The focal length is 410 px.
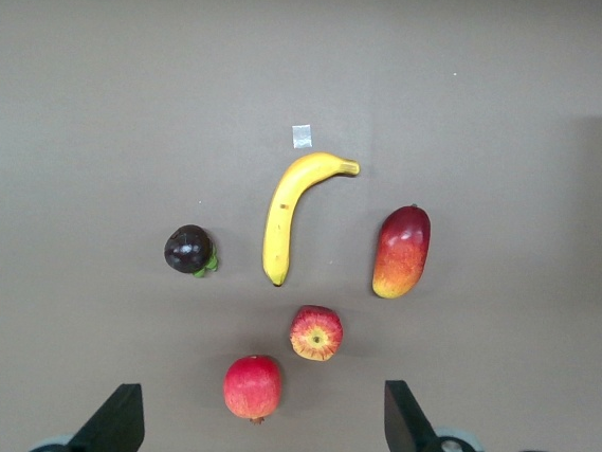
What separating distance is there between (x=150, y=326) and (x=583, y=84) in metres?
0.665

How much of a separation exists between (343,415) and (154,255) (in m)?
0.345

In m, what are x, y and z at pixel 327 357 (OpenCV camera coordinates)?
(0.032, 0.162, 0.503)

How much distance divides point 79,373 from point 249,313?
0.261 meters

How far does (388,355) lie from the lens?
56.3 centimetres

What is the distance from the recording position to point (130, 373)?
57.0 centimetres

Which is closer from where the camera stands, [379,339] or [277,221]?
[277,221]

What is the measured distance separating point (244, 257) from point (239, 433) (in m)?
0.253

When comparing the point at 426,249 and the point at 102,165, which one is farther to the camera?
the point at 102,165

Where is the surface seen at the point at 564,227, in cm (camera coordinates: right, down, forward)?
(35.2, 0.2, 55.1)

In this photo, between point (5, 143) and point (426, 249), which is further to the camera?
point (5, 143)

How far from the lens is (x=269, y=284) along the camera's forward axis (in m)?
0.561

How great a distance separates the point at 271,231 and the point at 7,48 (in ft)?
1.435

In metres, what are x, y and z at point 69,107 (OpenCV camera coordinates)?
(-0.316, -0.161, 0.552)

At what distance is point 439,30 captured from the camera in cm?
54.1

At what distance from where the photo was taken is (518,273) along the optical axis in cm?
55.5

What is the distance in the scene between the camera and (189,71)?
1.796 ft

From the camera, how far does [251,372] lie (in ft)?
1.677

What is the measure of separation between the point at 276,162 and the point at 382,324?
0.263 m

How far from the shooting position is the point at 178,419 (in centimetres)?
57.3

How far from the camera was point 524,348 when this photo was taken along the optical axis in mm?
560
